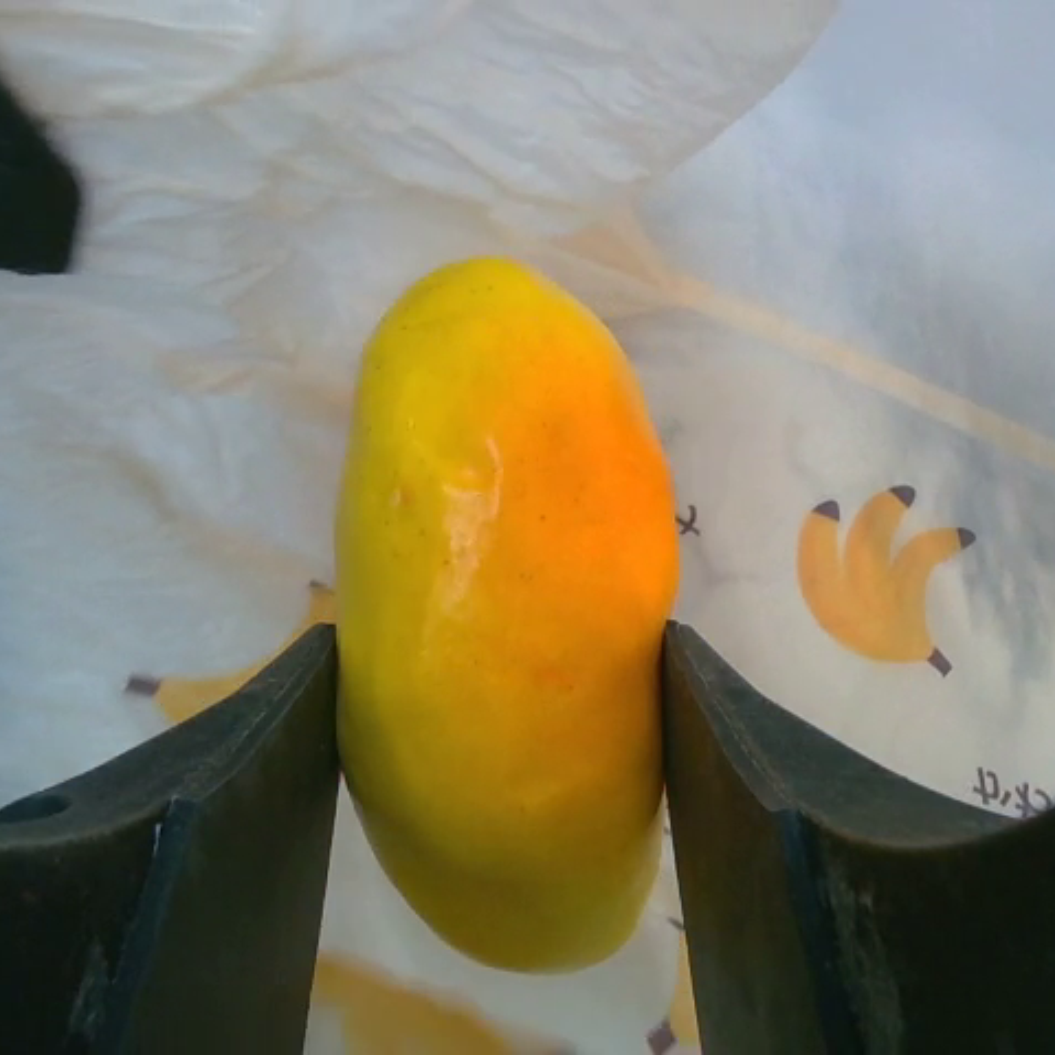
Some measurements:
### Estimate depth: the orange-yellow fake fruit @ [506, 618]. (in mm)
119 mm.

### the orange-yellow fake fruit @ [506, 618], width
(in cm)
About 5.0 cm across.

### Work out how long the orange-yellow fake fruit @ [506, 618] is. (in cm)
I make the orange-yellow fake fruit @ [506, 618] about 10.9 cm.

